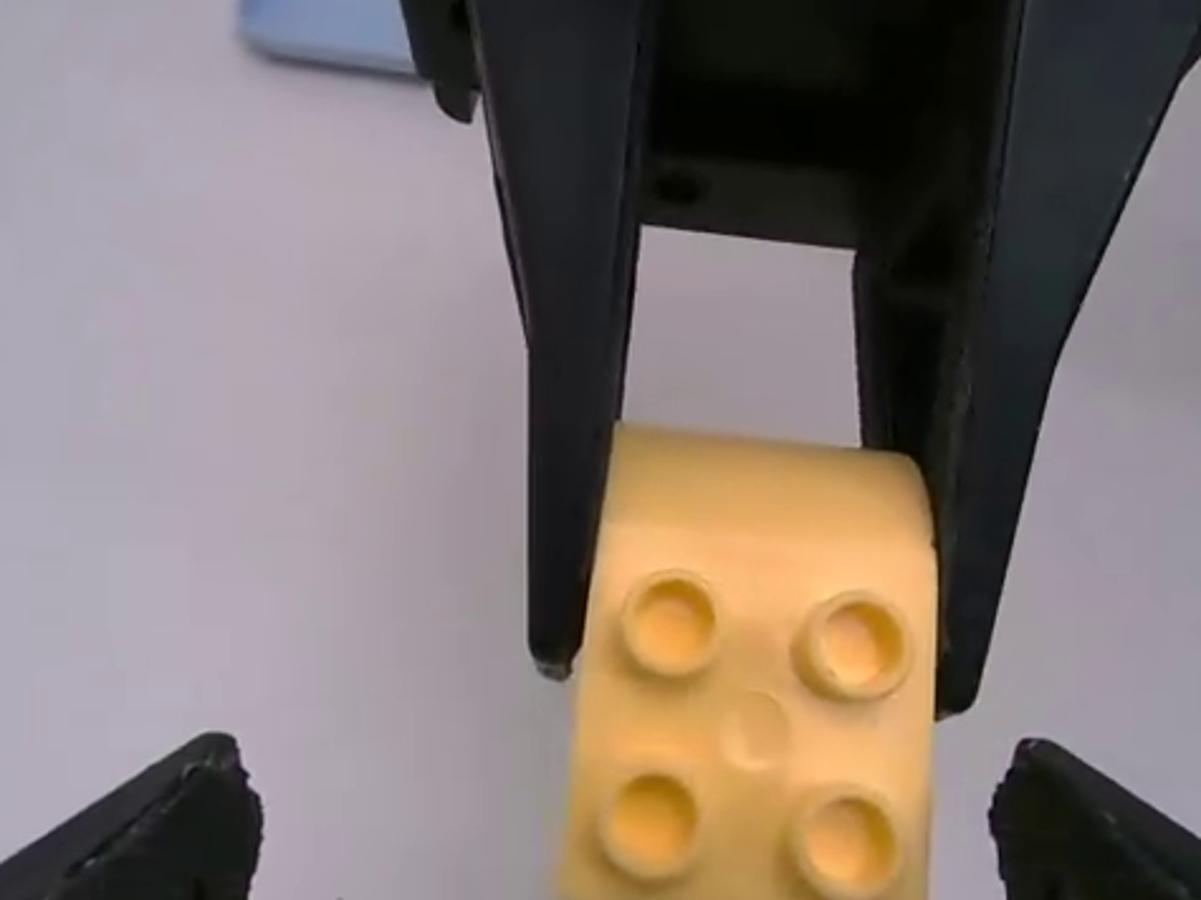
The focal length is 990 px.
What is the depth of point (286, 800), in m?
0.262
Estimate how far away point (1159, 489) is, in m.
0.340
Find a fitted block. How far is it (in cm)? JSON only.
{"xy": [759, 640], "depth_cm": 8.7}
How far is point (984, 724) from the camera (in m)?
0.285
